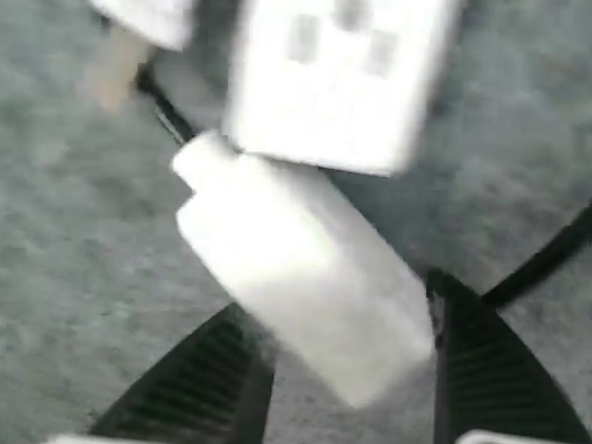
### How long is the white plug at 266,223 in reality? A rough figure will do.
6cm.

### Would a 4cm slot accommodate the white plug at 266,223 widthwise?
Yes.

